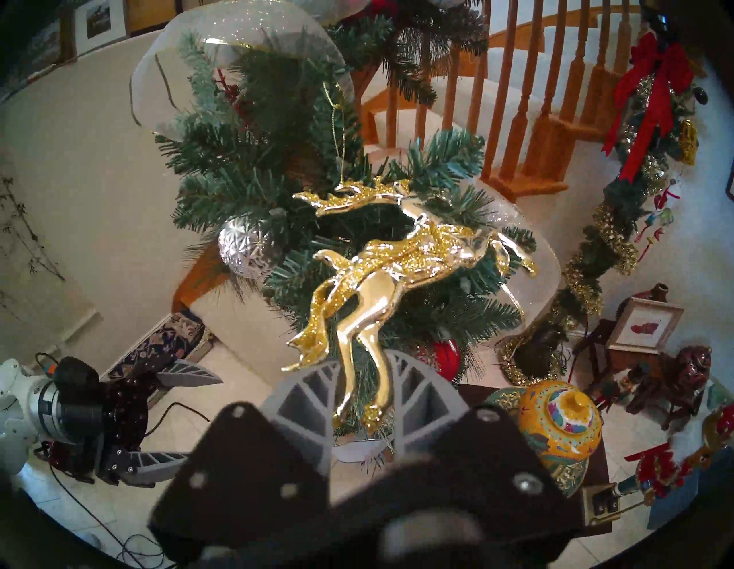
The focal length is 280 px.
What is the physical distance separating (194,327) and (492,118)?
1651 mm

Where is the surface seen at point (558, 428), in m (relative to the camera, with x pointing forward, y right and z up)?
(0.387, 0.307, -0.230)

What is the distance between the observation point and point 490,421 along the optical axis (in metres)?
0.07

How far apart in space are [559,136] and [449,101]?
43.5 cm

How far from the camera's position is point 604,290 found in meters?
1.02

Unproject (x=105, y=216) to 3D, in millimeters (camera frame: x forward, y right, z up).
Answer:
(1059, -1140, 292)

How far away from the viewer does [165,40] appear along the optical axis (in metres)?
0.18

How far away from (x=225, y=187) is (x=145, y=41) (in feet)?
4.52

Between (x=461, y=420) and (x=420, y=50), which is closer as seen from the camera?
(x=461, y=420)

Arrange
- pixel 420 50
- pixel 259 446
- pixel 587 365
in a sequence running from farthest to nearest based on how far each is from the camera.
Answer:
pixel 587 365, pixel 420 50, pixel 259 446

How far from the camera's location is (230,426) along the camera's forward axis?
0.223 ft

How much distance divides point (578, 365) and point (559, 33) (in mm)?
1444

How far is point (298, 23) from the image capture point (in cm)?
21.0

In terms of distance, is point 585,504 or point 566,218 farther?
point 566,218

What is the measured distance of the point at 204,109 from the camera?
0.21 meters

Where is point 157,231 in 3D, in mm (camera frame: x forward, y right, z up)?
(1305, -1036, 255)

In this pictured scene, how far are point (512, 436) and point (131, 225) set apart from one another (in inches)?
63.49

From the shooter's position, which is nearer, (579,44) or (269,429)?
(269,429)

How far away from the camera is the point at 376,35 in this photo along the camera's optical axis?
0.28 meters

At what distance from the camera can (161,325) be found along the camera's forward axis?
1.48 metres

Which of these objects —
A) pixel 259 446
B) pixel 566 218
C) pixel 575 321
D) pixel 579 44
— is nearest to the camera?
pixel 259 446

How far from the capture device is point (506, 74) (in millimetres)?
635

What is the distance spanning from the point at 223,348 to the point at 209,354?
0.09 m
